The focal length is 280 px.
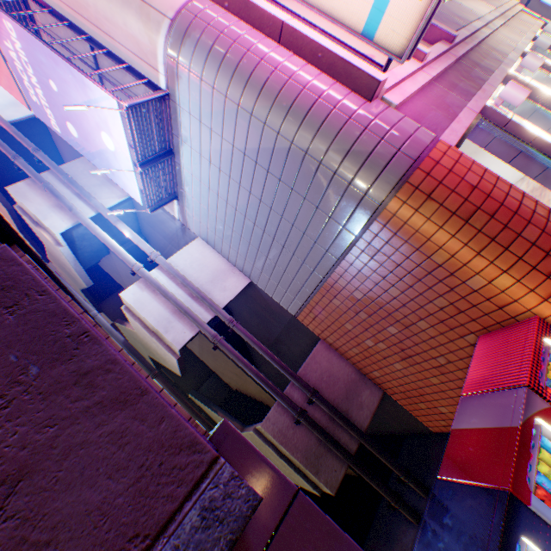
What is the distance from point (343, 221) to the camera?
458cm

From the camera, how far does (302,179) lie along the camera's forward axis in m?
4.57

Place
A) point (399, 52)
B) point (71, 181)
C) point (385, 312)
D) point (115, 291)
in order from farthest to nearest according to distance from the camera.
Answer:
point (115, 291)
point (71, 181)
point (385, 312)
point (399, 52)

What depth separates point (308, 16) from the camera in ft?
17.5

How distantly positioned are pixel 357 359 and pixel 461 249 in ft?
13.6

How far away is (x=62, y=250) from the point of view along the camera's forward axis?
781 cm

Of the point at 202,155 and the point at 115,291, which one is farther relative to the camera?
the point at 115,291

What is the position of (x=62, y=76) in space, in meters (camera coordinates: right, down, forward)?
(-4.21, -3.94, 5.45)

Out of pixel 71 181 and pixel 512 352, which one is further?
pixel 71 181

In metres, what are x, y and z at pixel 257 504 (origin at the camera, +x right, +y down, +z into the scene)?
(-0.05, 0.67, 0.81)

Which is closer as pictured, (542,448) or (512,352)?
(542,448)

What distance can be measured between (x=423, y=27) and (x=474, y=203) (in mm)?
2627

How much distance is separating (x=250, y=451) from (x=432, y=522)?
101 inches

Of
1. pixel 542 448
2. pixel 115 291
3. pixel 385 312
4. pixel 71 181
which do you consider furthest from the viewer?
pixel 115 291

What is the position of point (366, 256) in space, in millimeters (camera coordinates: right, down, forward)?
(1569, -320, 4758)

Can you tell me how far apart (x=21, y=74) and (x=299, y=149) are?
7.38m

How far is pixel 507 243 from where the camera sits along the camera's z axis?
11.6ft

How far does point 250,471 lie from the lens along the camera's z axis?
1.59 m

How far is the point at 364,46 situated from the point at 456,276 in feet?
15.3

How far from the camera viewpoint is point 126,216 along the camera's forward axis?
386 inches

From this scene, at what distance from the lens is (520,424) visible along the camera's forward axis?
9.04 ft

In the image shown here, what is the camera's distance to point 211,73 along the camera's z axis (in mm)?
4465

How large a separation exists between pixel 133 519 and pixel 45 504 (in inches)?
8.6
